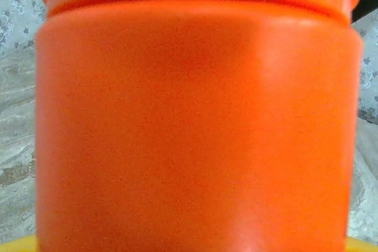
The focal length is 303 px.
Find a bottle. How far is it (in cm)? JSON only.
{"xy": [190, 127], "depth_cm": 4.2}
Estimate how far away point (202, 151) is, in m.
0.04
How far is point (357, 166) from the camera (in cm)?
48.3
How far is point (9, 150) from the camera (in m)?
0.40
